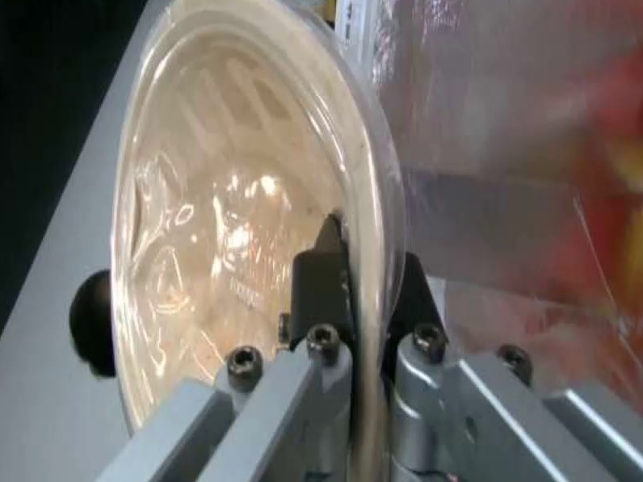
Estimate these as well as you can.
Taking 6900 mm as the threshold, is point (x=30, y=232) beyond it from the camera? Reply YES or NO.
=> NO
Find the distance between point (x=226, y=221) and the camera. Measure in millimetres. Number only.
=> 189
From the camera, how far is point (x=626, y=136), in millimetres? Number only.
=> 363
Camera distance of point (x=143, y=396), in millimetres? Number only.
=> 186
Q: distance between point (x=143, y=396) and point (x=626, y=136), in millimetres? Number only.
=> 424
Please tell me the depth of point (x=523, y=26) as seen from the camera. Measure in millimetres. Number only.
=> 328
